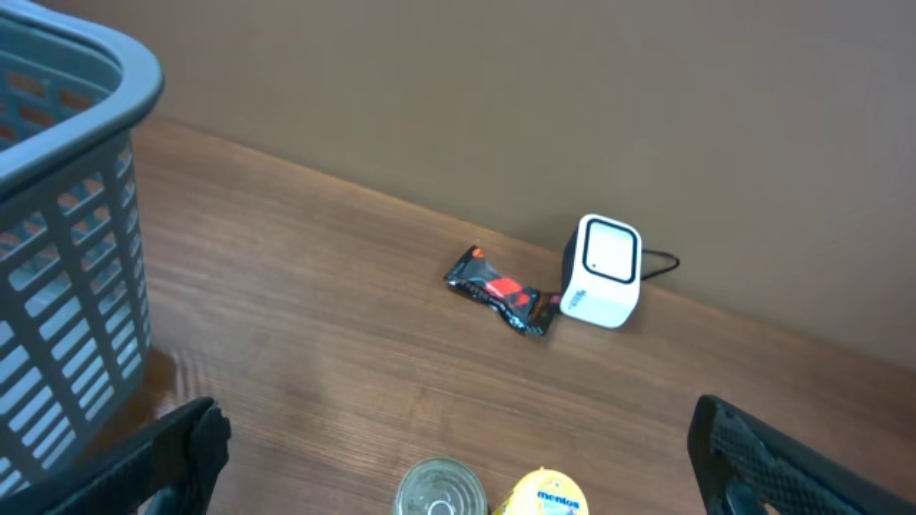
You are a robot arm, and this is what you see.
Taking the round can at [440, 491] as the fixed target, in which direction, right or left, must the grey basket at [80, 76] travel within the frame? Right
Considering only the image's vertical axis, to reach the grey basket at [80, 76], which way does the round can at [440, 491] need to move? Up
